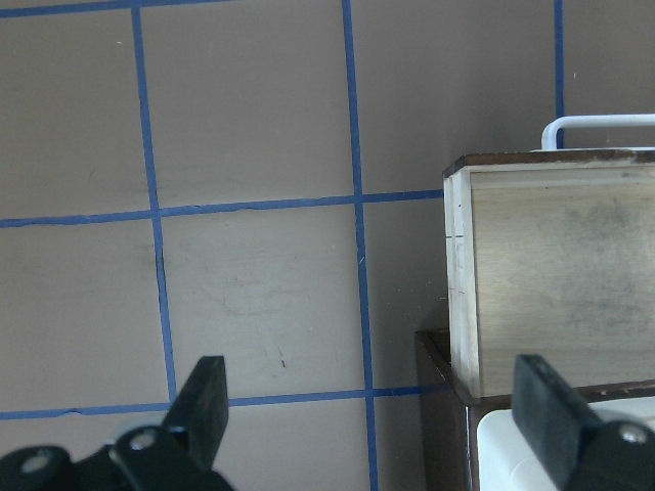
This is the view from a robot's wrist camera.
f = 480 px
> Find the depth of the point at 367,67.
21.7 in
> Find the depth of the point at 528,58.
21.7 in
> Find the depth of the point at 27,194.
22.0 in
> Find the depth of the point at 422,421.
22.8 in
> Find the depth of the point at 558,208.
17.8 in
> Find the depth of the point at 256,322.
22.7 in
> Please tell me the depth of the point at 336,472 as seen from the camera.
23.3 in
